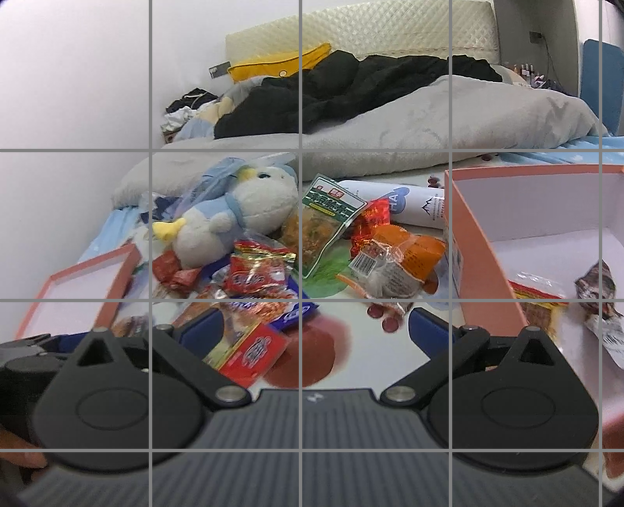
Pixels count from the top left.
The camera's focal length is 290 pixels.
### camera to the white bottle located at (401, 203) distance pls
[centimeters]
about 40.1 cm

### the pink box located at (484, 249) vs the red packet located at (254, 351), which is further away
the red packet

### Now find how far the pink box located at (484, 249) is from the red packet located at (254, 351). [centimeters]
about 24.4 cm

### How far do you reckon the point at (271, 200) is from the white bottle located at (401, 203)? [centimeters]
about 19.3 cm

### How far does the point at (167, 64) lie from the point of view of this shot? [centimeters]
about 157.8 cm

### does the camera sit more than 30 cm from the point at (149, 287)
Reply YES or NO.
YES

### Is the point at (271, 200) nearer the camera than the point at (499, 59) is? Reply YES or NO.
YES

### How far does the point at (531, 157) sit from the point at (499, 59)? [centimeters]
about 156.5 cm

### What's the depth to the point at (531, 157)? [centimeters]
about 50.0 cm

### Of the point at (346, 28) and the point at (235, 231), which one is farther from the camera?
the point at (346, 28)

